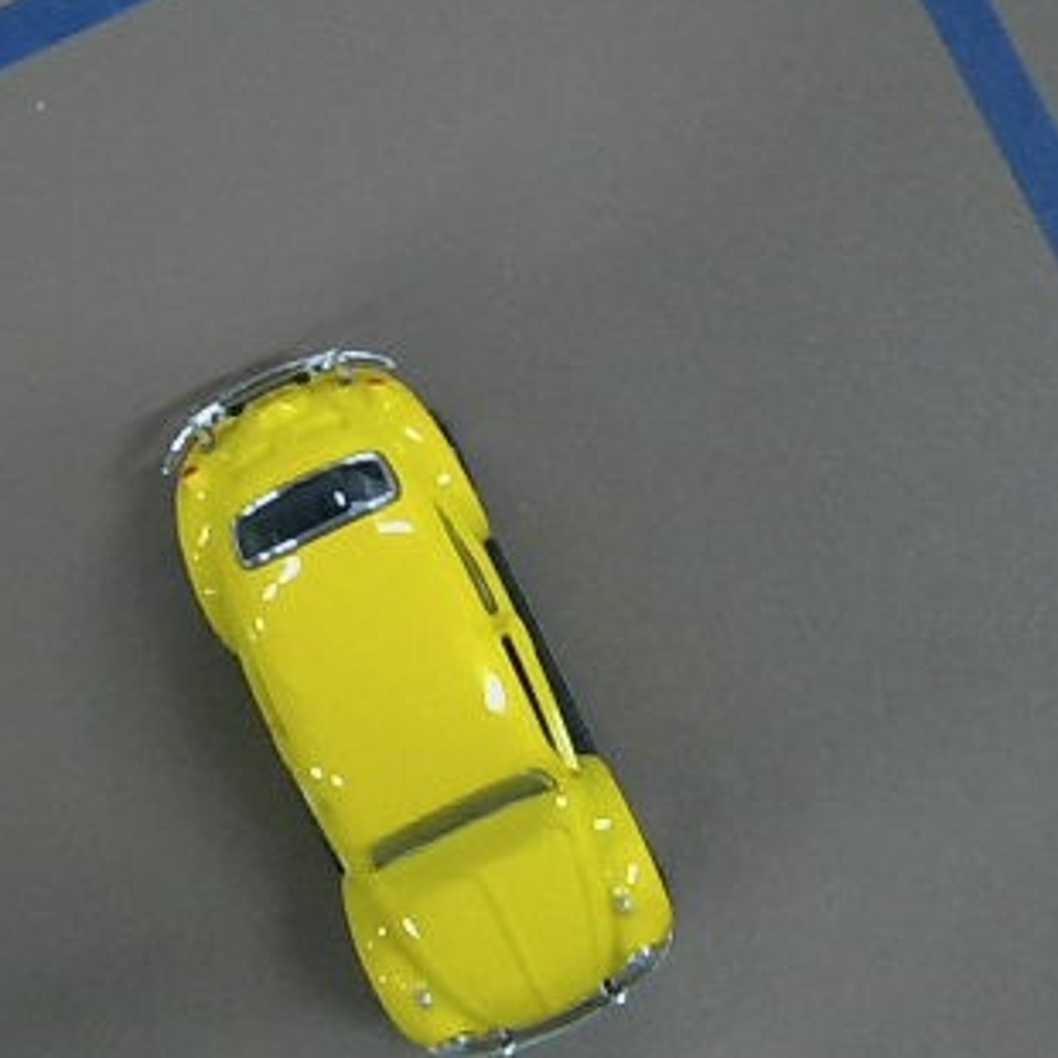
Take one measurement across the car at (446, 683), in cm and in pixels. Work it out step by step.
True span ≈ 3.9 cm
Opposite edges: (284, 761), (543, 638)
Apparent span = sqrt((543 - 284)^2 + (761 - 638)^2) = 287 px
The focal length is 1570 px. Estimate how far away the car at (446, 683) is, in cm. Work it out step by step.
Distance from the camera = focal length * true span / apparent span = 1570 * 3.9 / 287 = 21.3 cm
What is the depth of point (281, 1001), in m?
0.24
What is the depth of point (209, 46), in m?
0.25
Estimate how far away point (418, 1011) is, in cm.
21.7
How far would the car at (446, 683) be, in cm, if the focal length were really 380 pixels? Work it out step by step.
Distance from the camera = focal length * true span / apparent span = 380 * 3.9 / 287 = 5.2 cm
